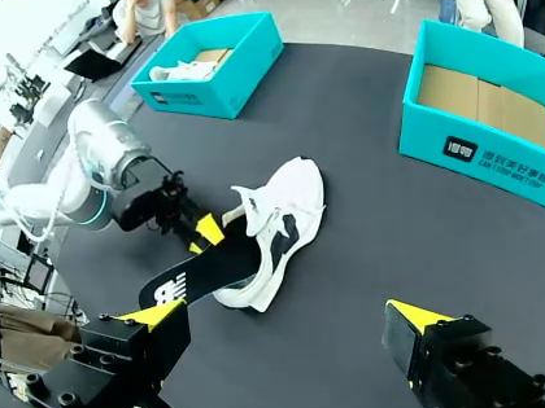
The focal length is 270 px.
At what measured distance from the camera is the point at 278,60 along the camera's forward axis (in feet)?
2.319

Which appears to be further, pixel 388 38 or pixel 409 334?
pixel 388 38

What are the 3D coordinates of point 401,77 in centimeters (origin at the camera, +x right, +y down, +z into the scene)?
(30.3, -30.5, 54.7)

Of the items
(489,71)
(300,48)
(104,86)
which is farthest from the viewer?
(104,86)

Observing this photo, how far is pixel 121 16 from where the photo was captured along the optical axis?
1.253 m

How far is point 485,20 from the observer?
0.863 meters

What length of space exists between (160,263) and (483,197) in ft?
2.205

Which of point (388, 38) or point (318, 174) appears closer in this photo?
point (318, 174)

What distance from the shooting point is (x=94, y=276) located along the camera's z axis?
0.632 m

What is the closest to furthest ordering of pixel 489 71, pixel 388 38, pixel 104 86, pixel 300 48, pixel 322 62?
pixel 489 71
pixel 322 62
pixel 300 48
pixel 104 86
pixel 388 38

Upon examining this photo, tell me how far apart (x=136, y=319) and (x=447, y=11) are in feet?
8.174

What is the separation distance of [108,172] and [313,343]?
0.430 meters

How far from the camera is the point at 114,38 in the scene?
2.905 m

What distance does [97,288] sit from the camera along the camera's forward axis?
610 millimetres

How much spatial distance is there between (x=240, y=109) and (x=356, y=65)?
0.317 meters

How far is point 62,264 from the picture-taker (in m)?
0.713

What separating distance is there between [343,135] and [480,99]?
0.349 m

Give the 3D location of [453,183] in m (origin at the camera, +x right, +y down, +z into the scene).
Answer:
(0.328, -0.039, 0.417)

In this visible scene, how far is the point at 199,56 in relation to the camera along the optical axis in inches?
34.18

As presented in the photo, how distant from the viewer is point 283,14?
2279 mm

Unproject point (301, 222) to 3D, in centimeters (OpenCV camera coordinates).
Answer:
(4.8, 3.0, 45.0)

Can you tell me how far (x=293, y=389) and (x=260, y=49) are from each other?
30.14 inches

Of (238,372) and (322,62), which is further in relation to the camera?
(322,62)
